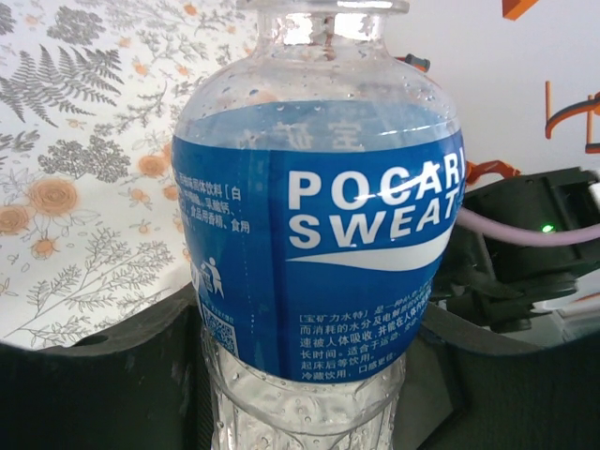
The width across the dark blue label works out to 0.05 m.
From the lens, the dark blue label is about 0.06 m away.
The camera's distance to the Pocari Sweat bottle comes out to 0.06 m.
